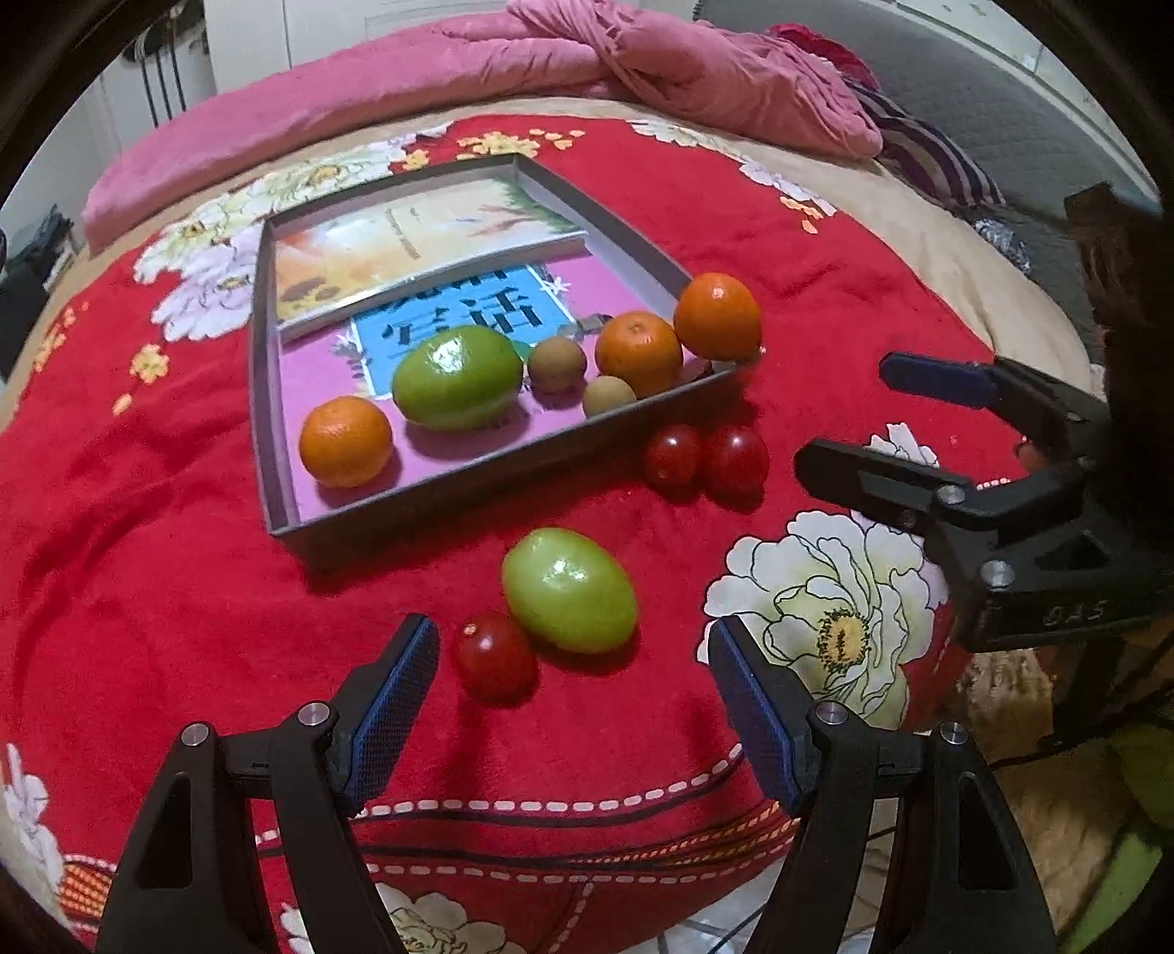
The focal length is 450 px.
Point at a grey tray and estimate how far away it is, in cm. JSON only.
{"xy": [469, 470], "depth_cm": 15.3}
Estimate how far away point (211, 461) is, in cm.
17.6
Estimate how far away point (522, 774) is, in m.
0.137
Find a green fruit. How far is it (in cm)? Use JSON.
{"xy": [569, 591], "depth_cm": 14.5}
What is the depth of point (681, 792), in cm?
14.0
